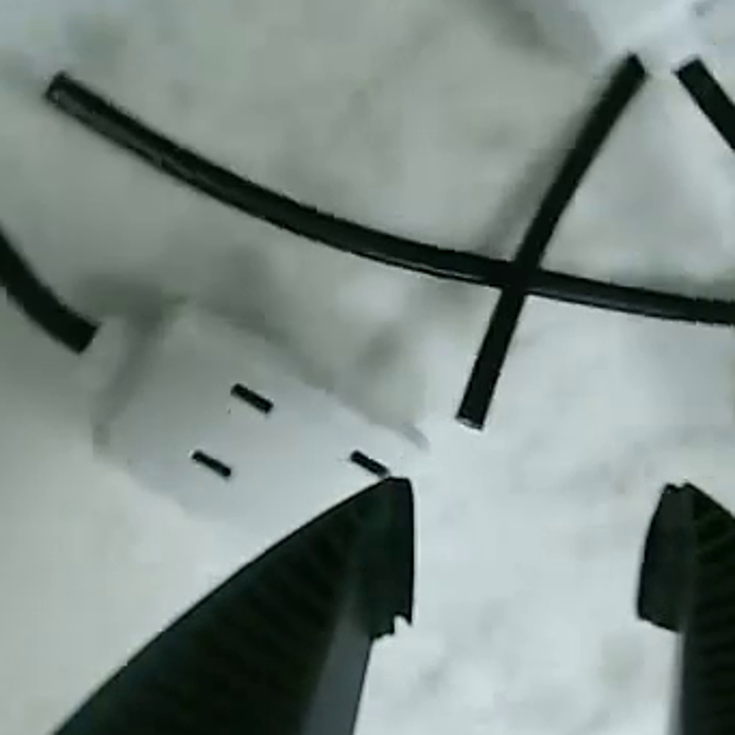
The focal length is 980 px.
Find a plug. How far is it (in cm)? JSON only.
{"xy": [216, 421], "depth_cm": 16.6}
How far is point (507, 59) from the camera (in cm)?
18.3
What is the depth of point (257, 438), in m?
0.168
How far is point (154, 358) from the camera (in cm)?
16.7
